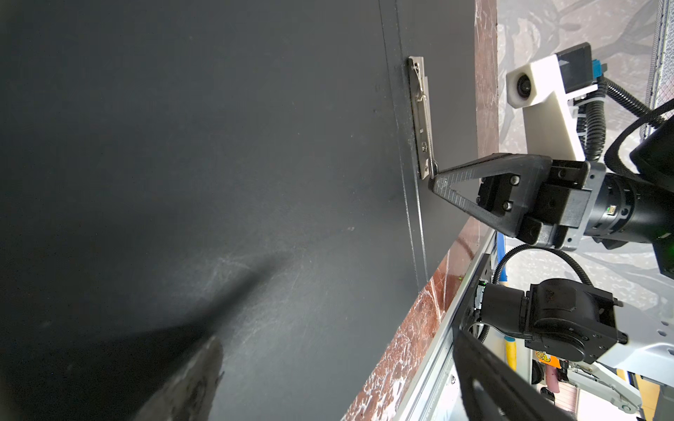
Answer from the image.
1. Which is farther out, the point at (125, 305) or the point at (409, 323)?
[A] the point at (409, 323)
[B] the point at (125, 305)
[A]
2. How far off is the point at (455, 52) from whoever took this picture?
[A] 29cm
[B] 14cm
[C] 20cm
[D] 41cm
[A]
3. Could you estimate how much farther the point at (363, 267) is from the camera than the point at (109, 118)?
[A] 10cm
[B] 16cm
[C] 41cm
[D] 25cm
[A]
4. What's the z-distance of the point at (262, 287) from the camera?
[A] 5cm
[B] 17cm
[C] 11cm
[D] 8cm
[C]
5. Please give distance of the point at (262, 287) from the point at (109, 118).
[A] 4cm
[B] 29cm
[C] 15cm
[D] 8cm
[D]
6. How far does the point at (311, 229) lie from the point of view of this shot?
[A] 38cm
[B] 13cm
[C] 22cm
[B]
